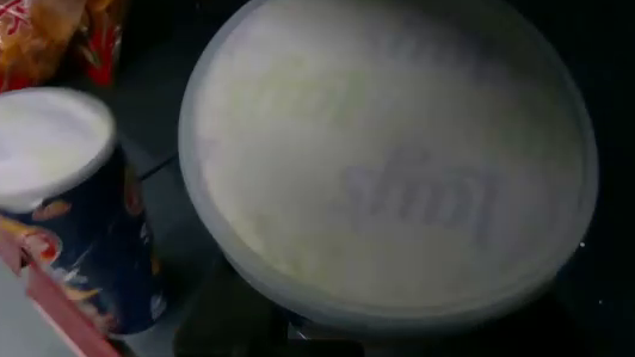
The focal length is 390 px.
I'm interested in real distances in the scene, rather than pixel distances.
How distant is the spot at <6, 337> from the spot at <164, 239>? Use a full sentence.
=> A straight line from the spot at <164, 239> to the spot at <6, 337> would be 14.5 cm long.
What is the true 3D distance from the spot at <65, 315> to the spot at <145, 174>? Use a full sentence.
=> A straight line from the spot at <65, 315> to the spot at <145, 174> would be 14.9 cm long.
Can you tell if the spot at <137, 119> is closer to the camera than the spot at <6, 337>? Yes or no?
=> No
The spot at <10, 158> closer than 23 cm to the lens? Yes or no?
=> Yes
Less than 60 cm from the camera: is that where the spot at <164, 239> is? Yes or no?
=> Yes
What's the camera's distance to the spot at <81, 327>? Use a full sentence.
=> The distance from the camera to the spot at <81, 327> is 32.1 cm.
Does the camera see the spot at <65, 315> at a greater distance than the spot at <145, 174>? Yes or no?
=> No
